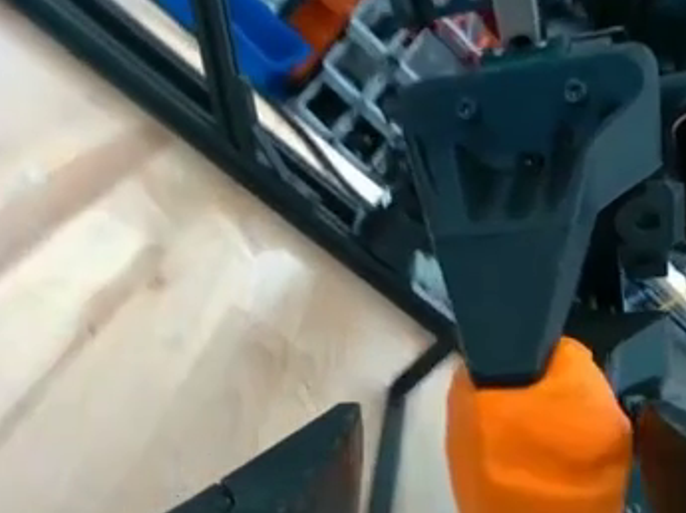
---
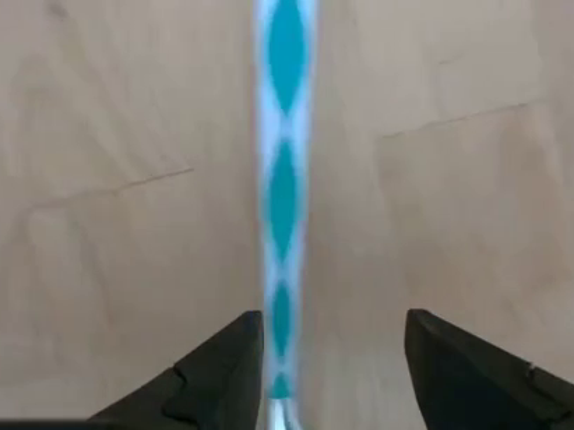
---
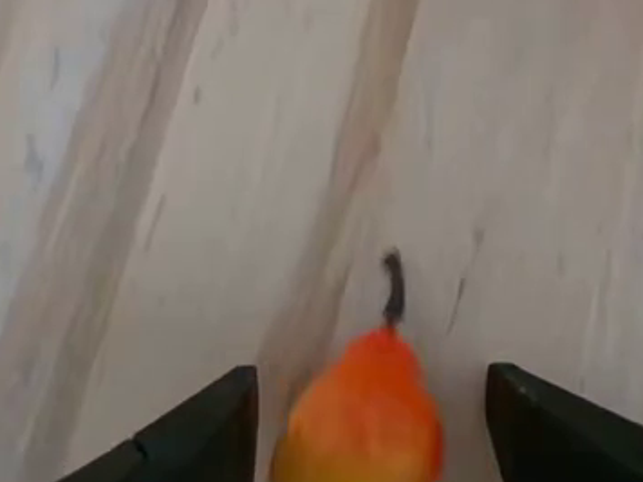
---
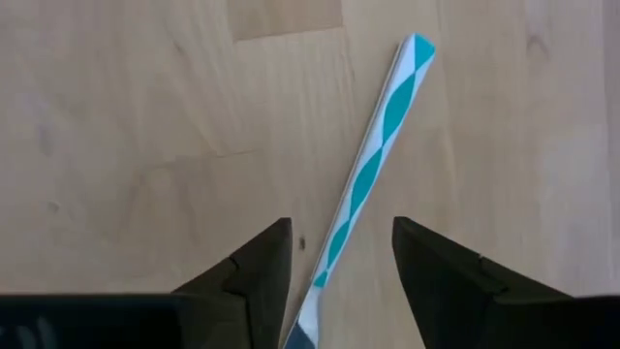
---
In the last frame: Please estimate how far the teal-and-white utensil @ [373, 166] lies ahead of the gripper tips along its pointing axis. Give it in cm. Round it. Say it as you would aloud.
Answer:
Four centimetres.
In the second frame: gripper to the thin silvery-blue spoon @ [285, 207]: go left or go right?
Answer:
Left.
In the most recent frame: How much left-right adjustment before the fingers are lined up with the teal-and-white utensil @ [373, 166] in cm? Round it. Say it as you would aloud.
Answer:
Two centimetres right.
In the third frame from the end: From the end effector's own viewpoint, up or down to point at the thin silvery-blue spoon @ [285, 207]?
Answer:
Up.
